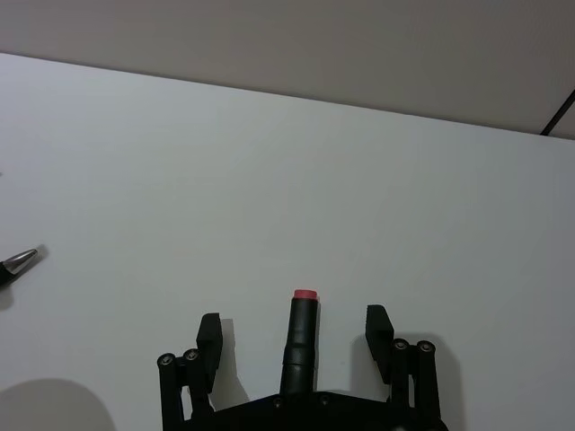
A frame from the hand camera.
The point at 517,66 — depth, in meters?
Depth: 0.197 m.
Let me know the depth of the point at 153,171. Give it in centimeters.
24.6 cm from the camera.
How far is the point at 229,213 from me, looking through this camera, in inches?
Close to 8.8 in.
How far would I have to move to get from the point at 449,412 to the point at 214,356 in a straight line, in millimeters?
They're about 109 mm apart.
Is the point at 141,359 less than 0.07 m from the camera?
no
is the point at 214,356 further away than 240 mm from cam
no
